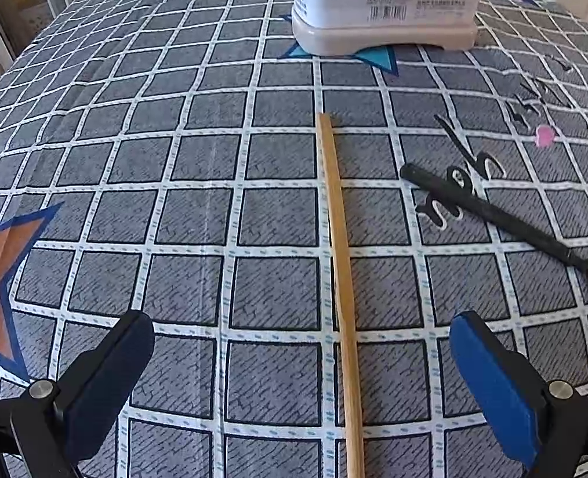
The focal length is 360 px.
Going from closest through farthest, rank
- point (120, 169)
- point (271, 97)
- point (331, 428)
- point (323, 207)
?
1. point (331, 428)
2. point (323, 207)
3. point (120, 169)
4. point (271, 97)

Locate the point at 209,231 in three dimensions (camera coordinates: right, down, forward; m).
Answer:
(-0.041, -0.003, 0.169)

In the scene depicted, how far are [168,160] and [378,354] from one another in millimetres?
151

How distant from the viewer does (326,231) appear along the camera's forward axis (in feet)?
0.545

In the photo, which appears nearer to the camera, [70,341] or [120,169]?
[70,341]

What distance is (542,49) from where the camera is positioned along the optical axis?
0.252 meters

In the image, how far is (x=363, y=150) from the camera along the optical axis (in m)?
0.190

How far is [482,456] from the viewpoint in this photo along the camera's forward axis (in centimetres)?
11.0

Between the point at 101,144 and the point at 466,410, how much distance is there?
0.251 m

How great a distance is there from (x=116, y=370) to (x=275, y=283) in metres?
0.083

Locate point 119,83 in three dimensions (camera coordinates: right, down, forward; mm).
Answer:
(-141, -122, 243)

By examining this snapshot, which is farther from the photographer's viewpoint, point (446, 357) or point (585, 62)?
point (585, 62)

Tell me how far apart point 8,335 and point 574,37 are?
0.573m

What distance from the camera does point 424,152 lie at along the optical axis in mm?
188

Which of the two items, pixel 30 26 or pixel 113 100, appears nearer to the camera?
pixel 113 100

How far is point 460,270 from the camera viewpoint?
151 mm

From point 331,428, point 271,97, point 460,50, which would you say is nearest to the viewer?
point 331,428

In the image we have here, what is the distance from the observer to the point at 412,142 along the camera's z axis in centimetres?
19.1

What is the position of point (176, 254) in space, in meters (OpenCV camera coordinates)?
(-0.056, 0.008, 0.164)

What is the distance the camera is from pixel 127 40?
0.281 metres

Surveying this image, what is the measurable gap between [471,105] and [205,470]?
9.90 inches

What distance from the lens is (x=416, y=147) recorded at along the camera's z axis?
0.623 ft

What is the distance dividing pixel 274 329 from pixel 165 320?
4.8cm
